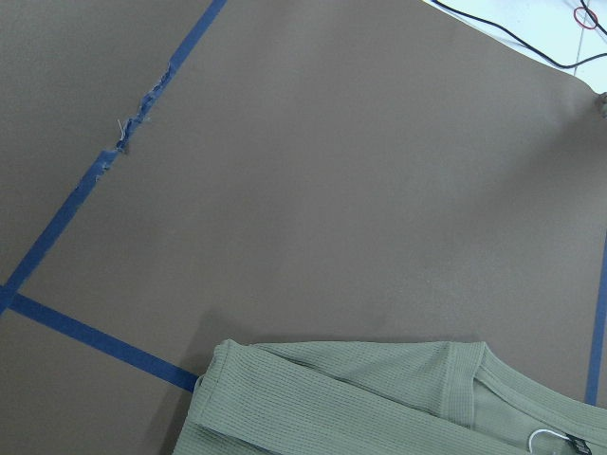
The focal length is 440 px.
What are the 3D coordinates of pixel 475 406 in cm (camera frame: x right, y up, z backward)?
(12.0, -12.3, -30.7)

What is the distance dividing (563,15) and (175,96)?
61.5cm

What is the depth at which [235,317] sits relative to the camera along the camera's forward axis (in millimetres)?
291

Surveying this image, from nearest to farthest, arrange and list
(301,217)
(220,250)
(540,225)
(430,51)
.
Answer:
1. (220,250)
2. (301,217)
3. (540,225)
4. (430,51)

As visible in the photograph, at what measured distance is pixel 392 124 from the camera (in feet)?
1.22

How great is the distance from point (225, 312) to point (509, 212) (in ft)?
0.81

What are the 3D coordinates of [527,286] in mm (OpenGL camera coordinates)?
(178, -45, -351)

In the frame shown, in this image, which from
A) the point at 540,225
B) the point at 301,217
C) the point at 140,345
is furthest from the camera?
the point at 540,225

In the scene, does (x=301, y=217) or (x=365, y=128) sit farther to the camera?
(x=365, y=128)

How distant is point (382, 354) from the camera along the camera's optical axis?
0.30 meters

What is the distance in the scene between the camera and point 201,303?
0.29m

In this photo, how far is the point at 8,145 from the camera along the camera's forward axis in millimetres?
294

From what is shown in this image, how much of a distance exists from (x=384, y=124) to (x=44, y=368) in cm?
30.0

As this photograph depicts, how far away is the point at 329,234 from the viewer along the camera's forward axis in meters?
0.33

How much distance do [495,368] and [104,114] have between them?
1.107 feet

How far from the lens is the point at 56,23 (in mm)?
333

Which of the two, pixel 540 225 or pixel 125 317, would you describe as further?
pixel 540 225

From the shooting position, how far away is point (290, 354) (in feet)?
0.95

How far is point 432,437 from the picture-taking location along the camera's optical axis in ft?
0.96

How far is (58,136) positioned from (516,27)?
0.60m

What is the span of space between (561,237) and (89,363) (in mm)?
372

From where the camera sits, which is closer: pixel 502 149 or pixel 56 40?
pixel 56 40

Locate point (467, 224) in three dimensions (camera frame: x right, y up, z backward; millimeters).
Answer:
(132, 5, -357)
